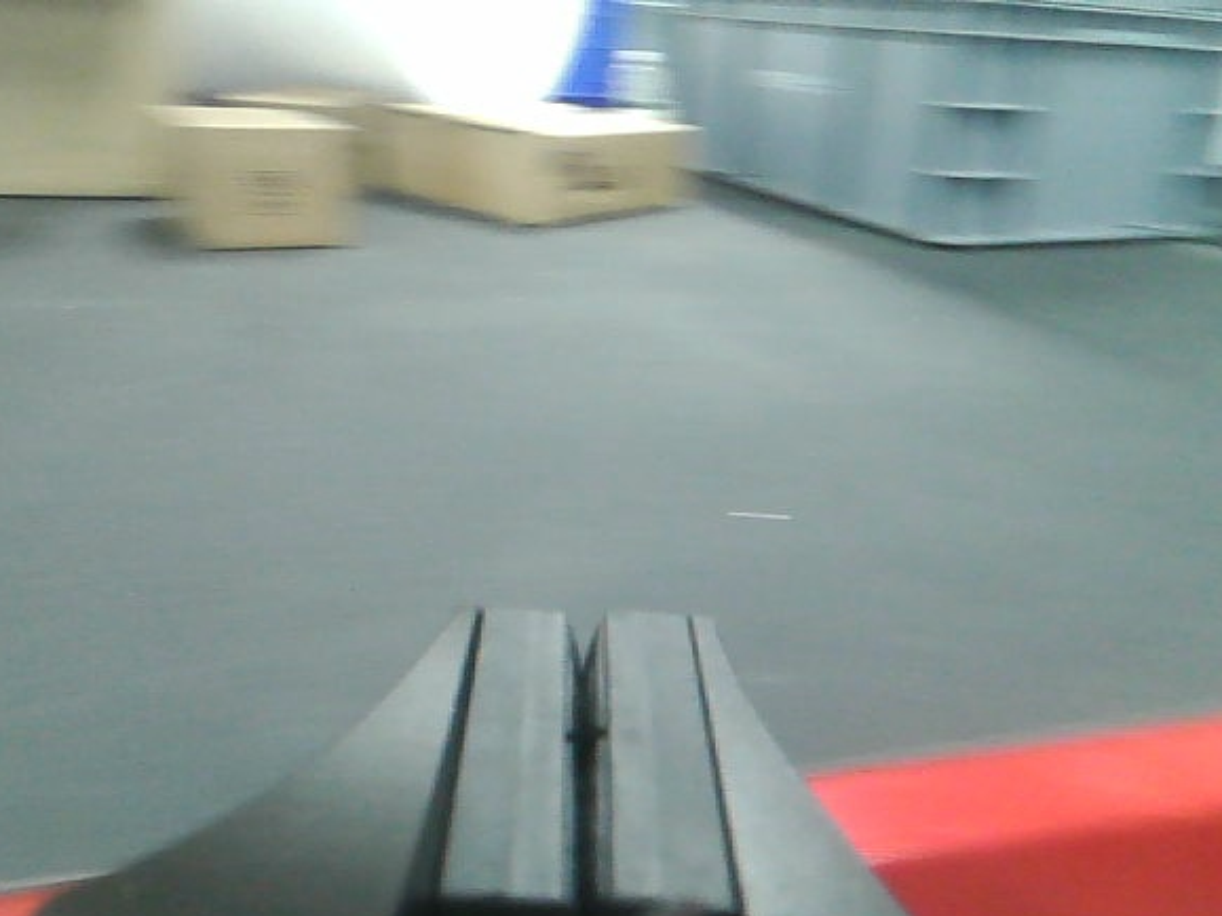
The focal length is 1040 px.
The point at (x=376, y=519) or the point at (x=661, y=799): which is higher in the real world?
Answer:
the point at (x=661, y=799)
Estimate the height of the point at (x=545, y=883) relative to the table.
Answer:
5.8 inches
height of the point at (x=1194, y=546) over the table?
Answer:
0.0 inches
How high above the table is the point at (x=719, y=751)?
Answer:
5.8 inches
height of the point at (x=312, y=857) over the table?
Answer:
6.0 inches
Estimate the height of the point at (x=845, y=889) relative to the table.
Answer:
5.9 inches
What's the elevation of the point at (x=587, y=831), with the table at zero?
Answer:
5.7 inches
